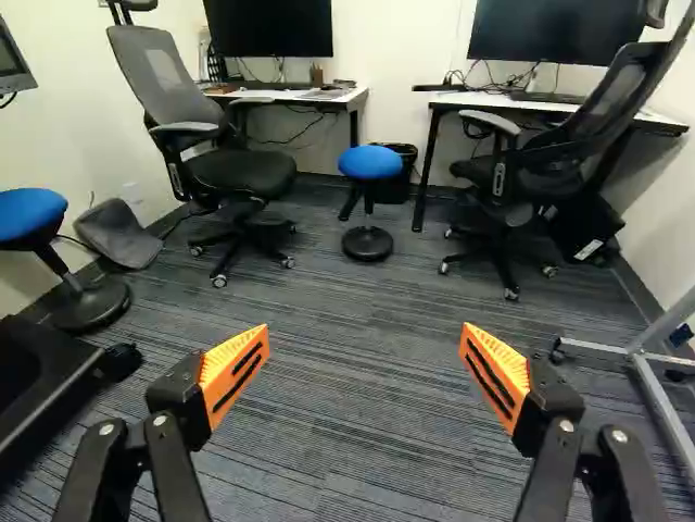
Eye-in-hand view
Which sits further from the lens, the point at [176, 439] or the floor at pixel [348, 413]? The floor at pixel [348, 413]
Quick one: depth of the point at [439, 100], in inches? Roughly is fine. Approximately 53 inches
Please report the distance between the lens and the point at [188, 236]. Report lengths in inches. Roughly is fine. Approximately 69 inches
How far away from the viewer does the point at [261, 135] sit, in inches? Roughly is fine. Approximately 89 inches
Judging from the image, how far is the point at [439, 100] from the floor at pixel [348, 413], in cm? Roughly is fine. Approximately 155 centimetres
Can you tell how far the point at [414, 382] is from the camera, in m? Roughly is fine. Approximately 1.01 metres
